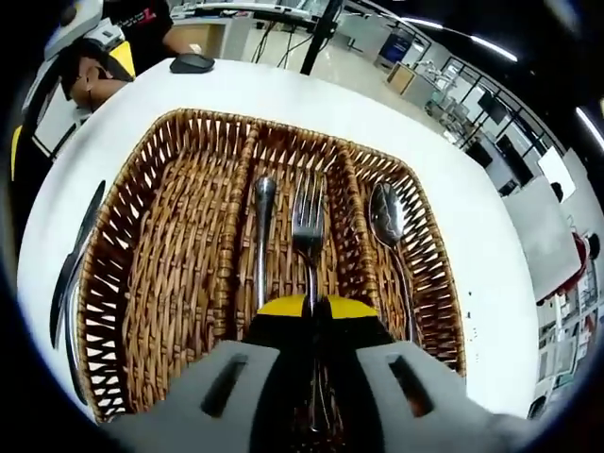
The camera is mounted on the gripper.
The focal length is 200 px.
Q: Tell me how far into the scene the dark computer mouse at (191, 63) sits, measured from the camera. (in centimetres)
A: 24.8 cm
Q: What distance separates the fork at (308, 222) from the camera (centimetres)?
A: 15.4 cm
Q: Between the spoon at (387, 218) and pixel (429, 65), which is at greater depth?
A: Pixel (429, 65)
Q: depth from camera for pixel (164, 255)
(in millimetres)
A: 111 mm
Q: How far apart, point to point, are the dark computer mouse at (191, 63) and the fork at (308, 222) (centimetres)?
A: 37.9 cm
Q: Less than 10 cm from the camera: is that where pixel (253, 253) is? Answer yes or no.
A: No
